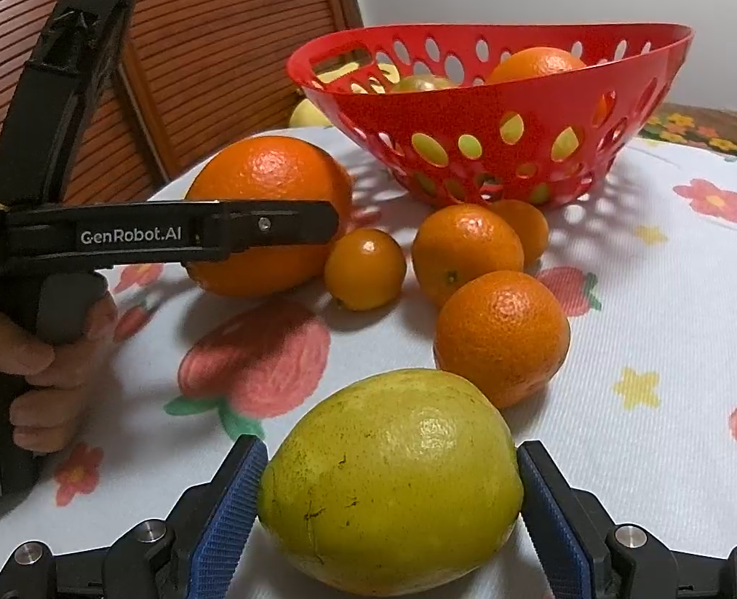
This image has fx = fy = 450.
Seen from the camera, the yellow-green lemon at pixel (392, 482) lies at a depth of 87 millimetres.
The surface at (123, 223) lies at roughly 124 millimetres from the camera.
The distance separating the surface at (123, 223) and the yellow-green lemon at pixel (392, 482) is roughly 109 millimetres.
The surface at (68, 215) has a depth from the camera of 114 millimetres.
